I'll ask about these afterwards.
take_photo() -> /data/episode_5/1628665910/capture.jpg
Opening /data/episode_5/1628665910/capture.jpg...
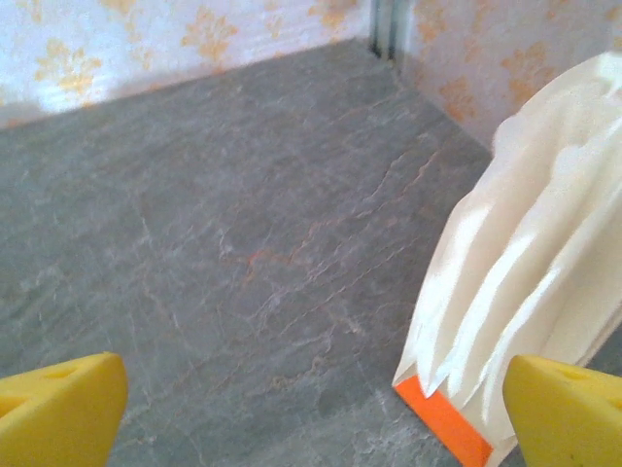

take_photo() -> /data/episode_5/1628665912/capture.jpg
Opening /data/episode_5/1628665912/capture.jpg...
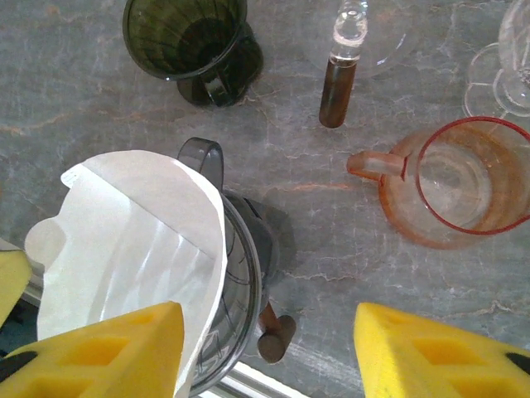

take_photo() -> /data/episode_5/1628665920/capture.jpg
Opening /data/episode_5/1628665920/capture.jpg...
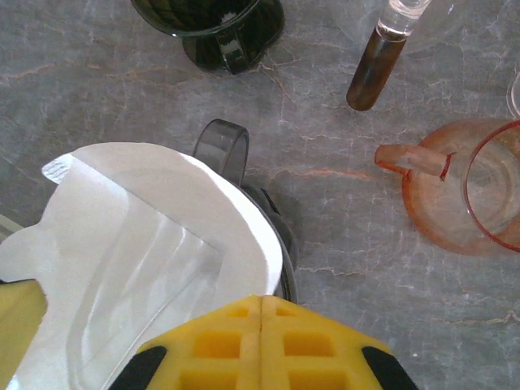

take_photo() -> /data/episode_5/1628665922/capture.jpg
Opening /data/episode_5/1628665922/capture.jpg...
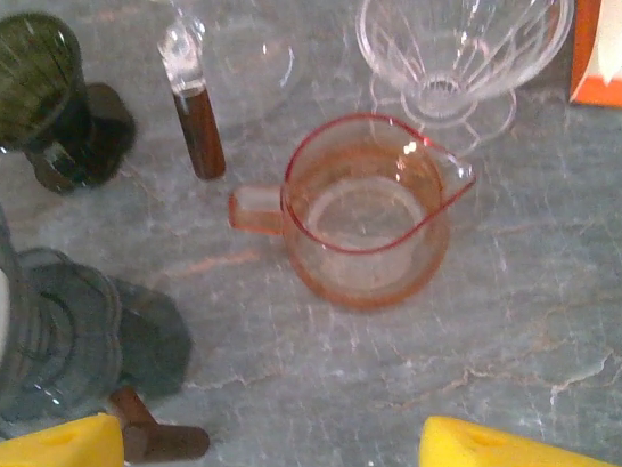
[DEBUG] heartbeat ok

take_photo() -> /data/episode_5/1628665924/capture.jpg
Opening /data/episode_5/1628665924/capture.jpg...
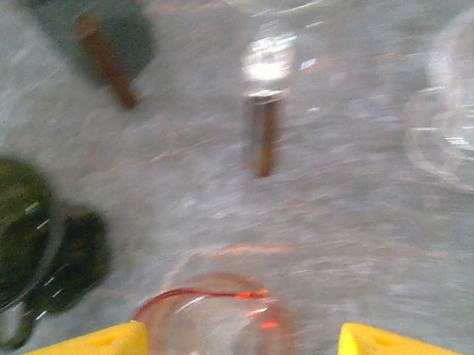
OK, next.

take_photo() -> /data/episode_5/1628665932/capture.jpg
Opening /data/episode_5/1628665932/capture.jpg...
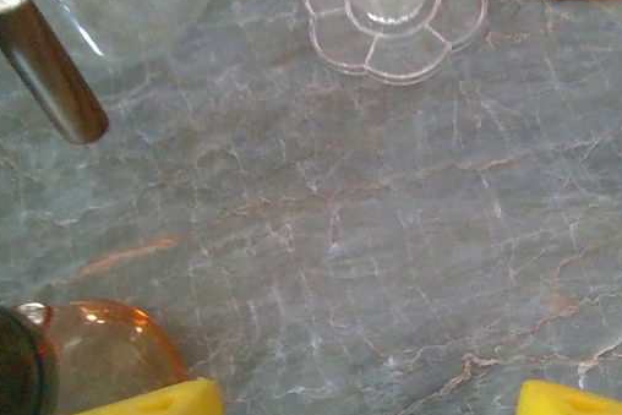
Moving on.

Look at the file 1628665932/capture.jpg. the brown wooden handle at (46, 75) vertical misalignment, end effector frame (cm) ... 4.2 up
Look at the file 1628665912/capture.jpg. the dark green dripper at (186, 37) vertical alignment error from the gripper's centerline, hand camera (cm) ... 7.4 up
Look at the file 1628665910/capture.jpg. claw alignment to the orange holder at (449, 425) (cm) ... 6.3 right, 8.7 down
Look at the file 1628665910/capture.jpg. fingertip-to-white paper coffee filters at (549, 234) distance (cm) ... 10.3
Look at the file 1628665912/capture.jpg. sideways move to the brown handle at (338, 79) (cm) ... 5.0 right
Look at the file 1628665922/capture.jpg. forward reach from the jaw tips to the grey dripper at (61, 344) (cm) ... 11.2
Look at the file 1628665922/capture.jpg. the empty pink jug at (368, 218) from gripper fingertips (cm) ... 23.0
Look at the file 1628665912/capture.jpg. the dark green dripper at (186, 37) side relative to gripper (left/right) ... left
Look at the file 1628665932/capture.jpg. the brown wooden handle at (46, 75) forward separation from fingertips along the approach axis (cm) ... 13.5
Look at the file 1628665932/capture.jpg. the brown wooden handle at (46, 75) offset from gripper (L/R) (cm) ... 13.4 left
